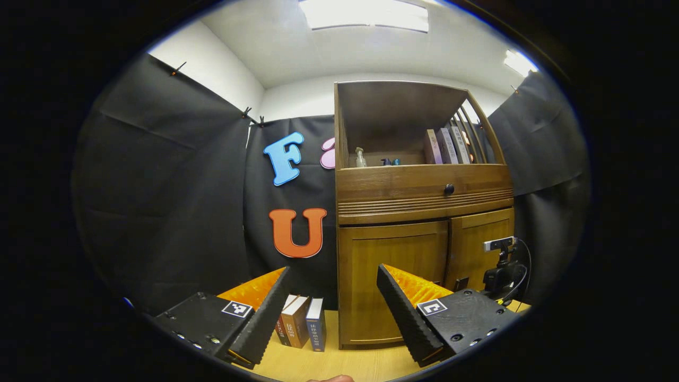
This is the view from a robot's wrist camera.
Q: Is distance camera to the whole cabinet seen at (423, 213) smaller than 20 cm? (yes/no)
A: No
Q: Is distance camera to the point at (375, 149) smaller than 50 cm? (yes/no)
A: No
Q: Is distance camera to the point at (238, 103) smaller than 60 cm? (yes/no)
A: No
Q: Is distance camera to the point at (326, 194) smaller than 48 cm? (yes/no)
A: No
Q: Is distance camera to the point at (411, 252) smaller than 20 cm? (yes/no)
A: No
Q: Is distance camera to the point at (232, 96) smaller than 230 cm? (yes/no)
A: Yes
